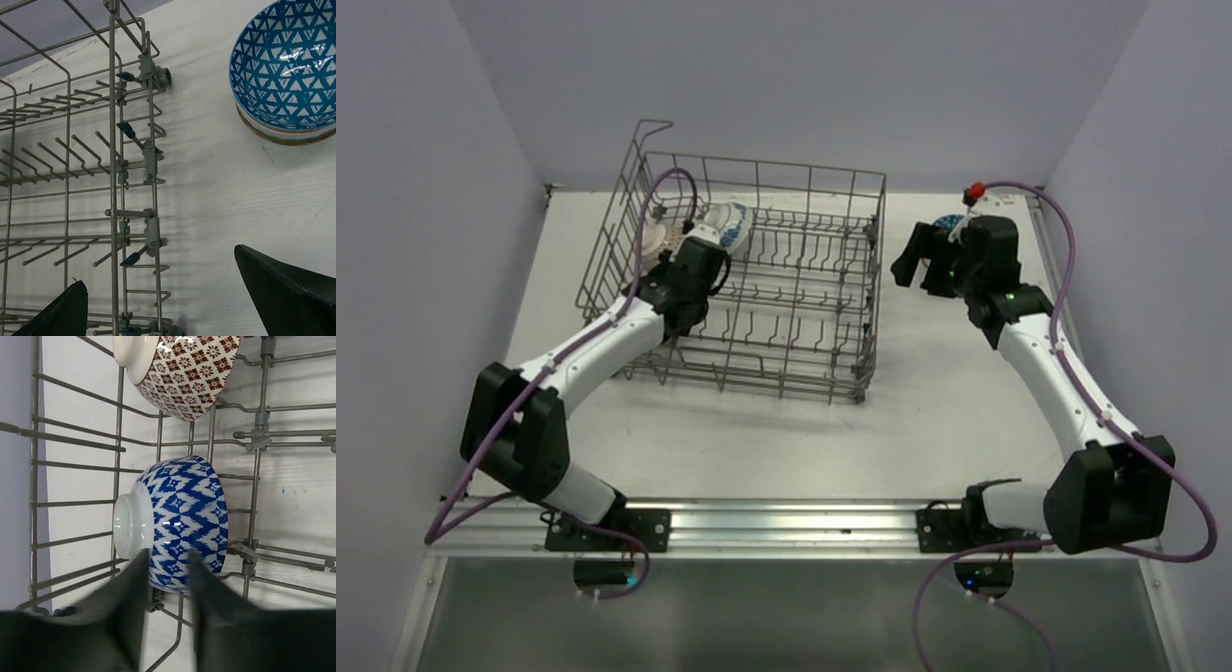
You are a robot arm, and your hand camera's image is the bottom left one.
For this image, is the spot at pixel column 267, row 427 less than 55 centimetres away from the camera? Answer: Yep
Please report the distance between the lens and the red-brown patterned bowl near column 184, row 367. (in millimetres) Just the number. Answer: 175
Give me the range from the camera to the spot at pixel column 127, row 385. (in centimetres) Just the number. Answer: 34.0
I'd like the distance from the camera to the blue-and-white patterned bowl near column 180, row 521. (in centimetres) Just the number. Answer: 17.1
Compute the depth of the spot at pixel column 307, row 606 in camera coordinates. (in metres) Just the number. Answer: 0.228
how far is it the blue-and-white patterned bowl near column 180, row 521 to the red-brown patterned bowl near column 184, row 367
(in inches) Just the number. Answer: 3.9
